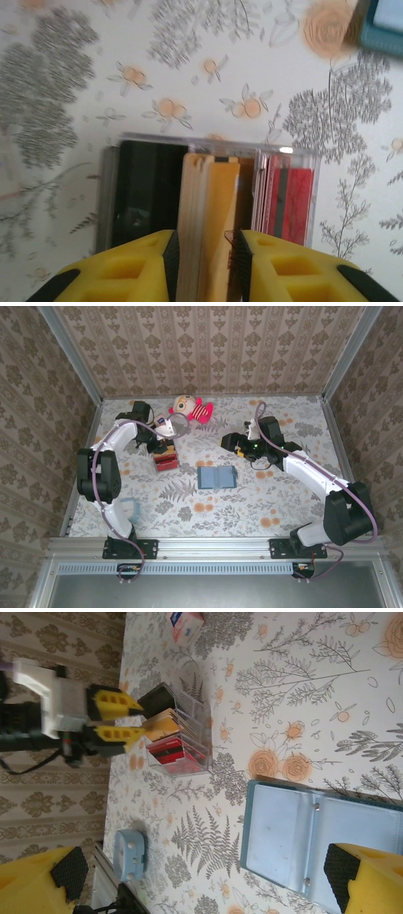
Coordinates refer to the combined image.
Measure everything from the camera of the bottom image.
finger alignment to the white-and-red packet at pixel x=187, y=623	left: 2.3 cm / up: 10.7 cm
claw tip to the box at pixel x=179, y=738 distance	24.5 cm
